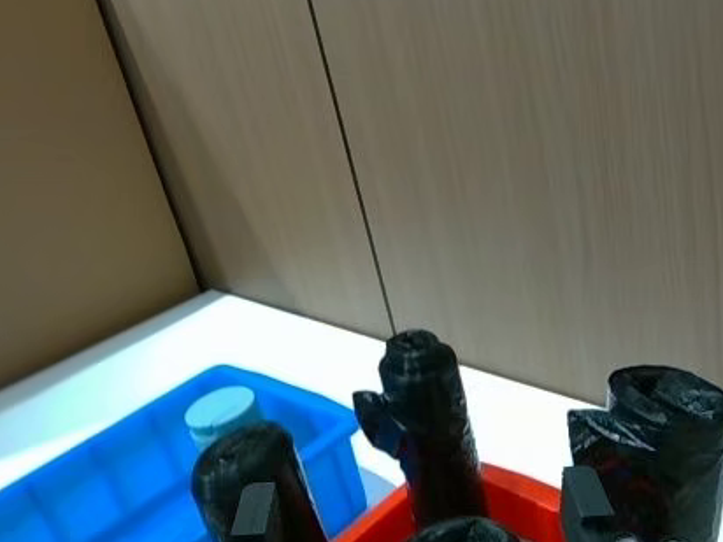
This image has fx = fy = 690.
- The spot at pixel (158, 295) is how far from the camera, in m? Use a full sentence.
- From where the picture was taken, the spot at pixel (158, 295) is about 0.942 m away.
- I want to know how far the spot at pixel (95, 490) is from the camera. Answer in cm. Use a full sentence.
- Relative to the camera, the spot at pixel (95, 490) sits at a depth of 50.3 cm.
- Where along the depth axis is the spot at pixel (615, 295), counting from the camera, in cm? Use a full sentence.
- The z-distance from the camera to the spot at pixel (615, 295) is 45.7 cm.
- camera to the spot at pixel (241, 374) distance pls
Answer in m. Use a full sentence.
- The z-distance from the camera to the spot at pixel (241, 374) is 0.544 m.
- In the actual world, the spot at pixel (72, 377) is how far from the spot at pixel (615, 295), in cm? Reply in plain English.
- Straight-line distance, the spot at pixel (72, 377) to the spot at pixel (615, 295): 62.4 cm.
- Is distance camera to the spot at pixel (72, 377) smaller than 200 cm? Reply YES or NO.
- YES
